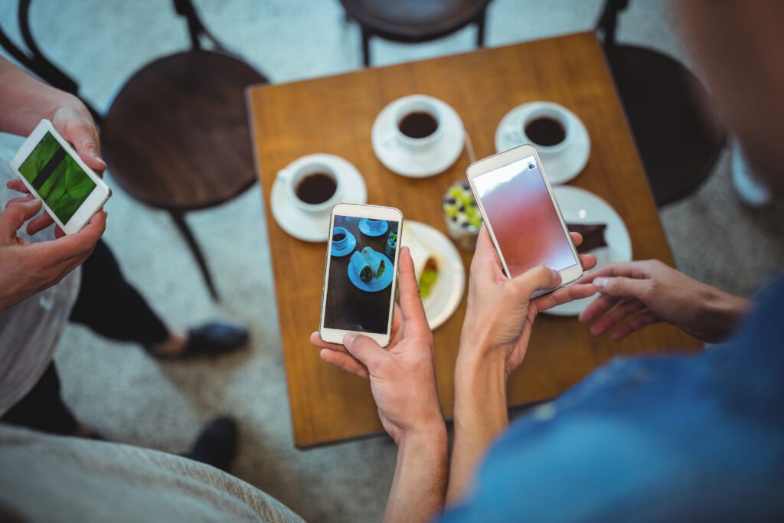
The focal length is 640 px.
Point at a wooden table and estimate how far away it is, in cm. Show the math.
Pixel: (420, 199)
Opposite edges: (282, 325), (612, 89)
Apparent size = √((612 - 282)² + (325 - 89)²) = 406 px
True size ≈ 66.9 cm
Distance from the camera = focal length · true size / apparent size = 640 · 66.9 / 406 = 105.5 cm
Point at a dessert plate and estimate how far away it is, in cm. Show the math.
Pixel: (447, 269)
Opposite edges: (420, 222), (451, 316)
Apparent size = √((451 - 420)² + (316 - 222)²) = 99 px
True size ≈ 15.4 cm
Distance from the camera = focal length · true size / apparent size = 640 · 15.4 / 99 = 99.6 cm
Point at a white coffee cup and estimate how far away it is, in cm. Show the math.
Pixel: (537, 115)
Opposite edges: (504, 132), (570, 124)
Apparent size = √((570 - 504)² + (132 - 124)²) = 66 px
True size ≈ 10.5 cm
Distance from the camera = focal length · true size / apparent size = 640 · 10.5 / 66 = 101.8 cm
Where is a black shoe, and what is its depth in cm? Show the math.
Pixel: (210, 341)
Opposite edges: (153, 355), (247, 331)
Apparent size = √((247 - 153)² + (355 - 331)²) = 97 px
True size ≈ 23.5 cm
Distance from the camera = focal length · true size / apparent size = 640 · 23.5 / 97 = 155.1 cm
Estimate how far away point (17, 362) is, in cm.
97.4
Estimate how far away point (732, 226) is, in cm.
160.7
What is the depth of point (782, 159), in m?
0.572
